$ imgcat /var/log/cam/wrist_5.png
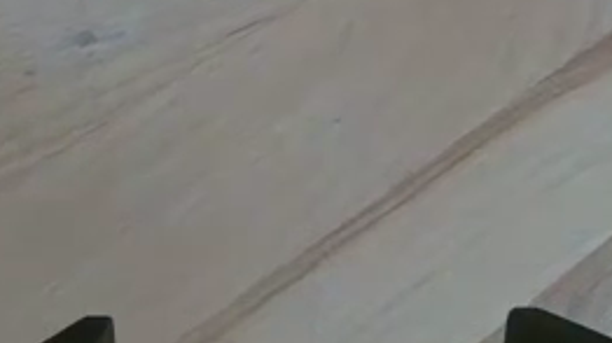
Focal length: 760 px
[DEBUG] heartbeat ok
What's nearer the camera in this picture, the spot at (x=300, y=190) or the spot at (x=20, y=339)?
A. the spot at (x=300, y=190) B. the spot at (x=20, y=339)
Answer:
B. the spot at (x=20, y=339)
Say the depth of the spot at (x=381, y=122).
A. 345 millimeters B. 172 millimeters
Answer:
B. 172 millimeters
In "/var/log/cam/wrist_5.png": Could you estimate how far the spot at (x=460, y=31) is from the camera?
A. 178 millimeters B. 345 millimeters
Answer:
A. 178 millimeters
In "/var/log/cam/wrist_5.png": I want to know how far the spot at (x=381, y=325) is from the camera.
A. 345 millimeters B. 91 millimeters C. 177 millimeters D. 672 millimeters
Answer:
C. 177 millimeters
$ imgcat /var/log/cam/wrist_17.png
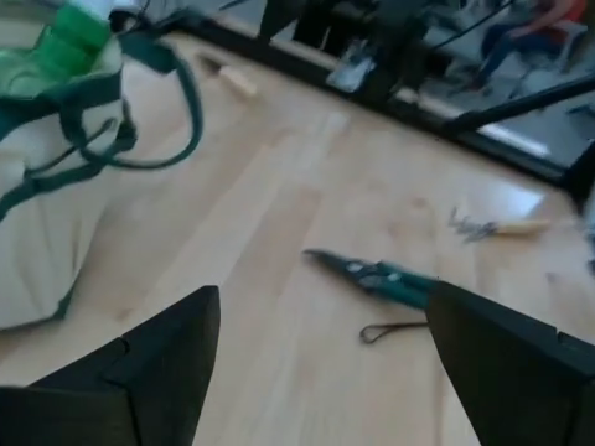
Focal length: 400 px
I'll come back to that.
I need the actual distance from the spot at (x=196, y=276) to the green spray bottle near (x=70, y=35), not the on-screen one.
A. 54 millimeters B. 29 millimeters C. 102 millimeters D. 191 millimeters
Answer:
D. 191 millimeters
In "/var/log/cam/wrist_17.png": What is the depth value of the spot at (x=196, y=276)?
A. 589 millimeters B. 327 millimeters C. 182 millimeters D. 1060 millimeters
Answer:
B. 327 millimeters
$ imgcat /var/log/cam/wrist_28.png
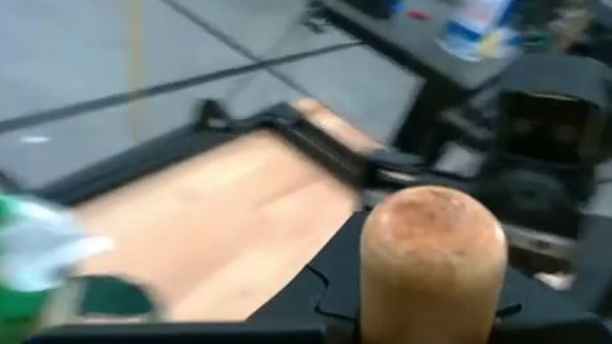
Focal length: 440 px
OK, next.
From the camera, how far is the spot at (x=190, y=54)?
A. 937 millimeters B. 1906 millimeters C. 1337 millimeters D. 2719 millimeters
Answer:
D. 2719 millimeters
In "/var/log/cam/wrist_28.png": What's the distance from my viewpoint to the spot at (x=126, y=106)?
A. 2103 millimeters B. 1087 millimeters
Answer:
A. 2103 millimeters
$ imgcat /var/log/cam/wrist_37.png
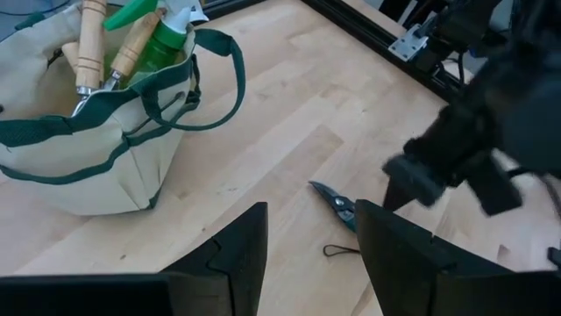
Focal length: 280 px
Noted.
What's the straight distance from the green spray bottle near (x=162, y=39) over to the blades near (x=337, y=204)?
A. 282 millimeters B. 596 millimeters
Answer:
A. 282 millimeters
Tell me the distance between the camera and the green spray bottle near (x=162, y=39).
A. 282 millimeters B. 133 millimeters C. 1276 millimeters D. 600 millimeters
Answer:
A. 282 millimeters
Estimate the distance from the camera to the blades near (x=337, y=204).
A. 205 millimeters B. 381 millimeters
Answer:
B. 381 millimeters
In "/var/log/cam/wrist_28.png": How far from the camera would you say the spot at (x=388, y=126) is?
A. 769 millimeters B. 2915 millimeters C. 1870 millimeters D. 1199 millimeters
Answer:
B. 2915 millimeters
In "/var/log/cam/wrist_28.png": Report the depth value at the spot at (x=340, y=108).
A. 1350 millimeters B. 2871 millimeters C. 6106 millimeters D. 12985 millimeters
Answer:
B. 2871 millimeters
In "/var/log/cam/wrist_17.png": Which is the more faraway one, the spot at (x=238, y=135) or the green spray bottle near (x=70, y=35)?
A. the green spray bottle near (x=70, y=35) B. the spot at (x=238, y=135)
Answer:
B. the spot at (x=238, y=135)
